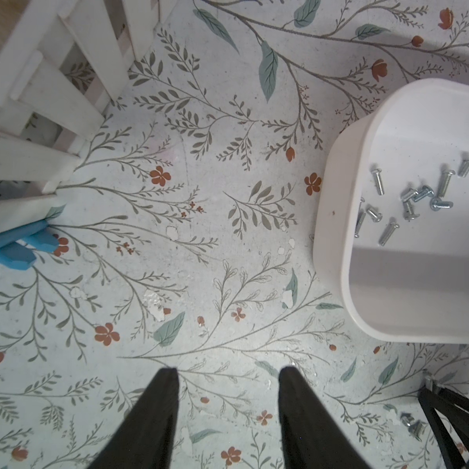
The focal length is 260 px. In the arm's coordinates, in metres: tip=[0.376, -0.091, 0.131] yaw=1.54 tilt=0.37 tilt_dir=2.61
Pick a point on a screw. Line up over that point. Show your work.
Screw: at (447, 173)
Where the gripper would land: (205, 275)
Offset right in the image: about 0.219 m
Offset up in the image: about 0.080 m
Image right, in the arm's axes = (cos(yaw), sin(yaw)) = (cos(1.54), sin(1.54)) = (0.031, 1.000)
Image up, in the arm's axes = (-sin(yaw), cos(yaw)) = (-1.000, 0.031)
Move = offset right * image right + offset up * image up = 0.219 * (0.031, 1.000) + 0.080 * (-1.000, 0.031) = (-0.073, 0.221) m
New position = tip + move = (0.376, -0.091) + (-0.073, 0.221) = (0.303, 0.130) m
Length of the move = sqrt((-0.073)^2 + 0.221^2) = 0.233 m
Lined up to begin with (within 0.02 m)? 0.233 >= 0.02, so no
